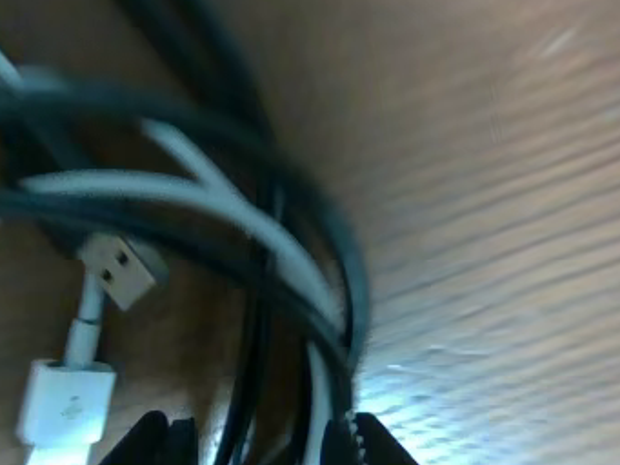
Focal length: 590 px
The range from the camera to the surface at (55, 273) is 4.2 inches.
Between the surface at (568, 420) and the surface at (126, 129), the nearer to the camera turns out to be the surface at (126, 129).
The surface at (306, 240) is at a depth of 4.5 inches.
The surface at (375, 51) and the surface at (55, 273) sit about 2.9 inches from each other.
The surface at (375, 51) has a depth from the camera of 4.4 inches.
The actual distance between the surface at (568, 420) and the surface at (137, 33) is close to 4.6 inches.
